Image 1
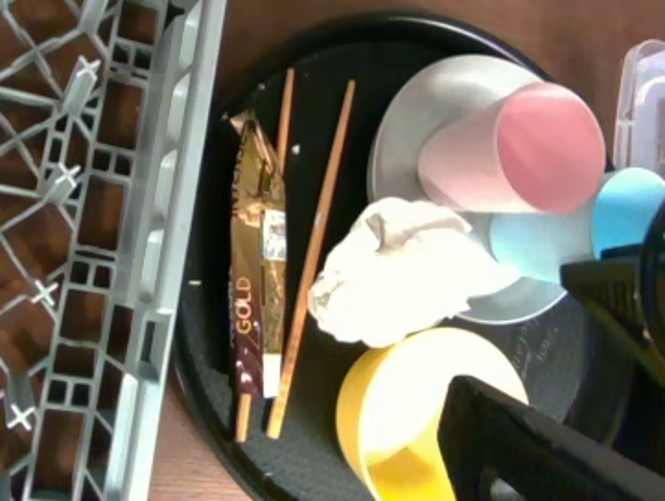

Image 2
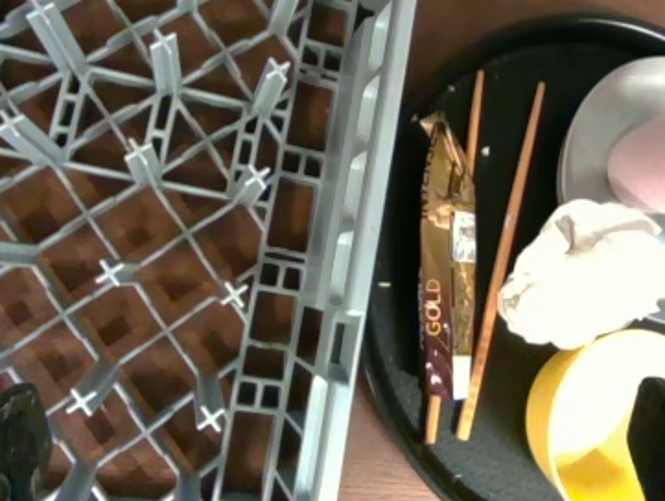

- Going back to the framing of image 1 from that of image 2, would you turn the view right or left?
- Right.
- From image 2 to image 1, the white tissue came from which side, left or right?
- Right.
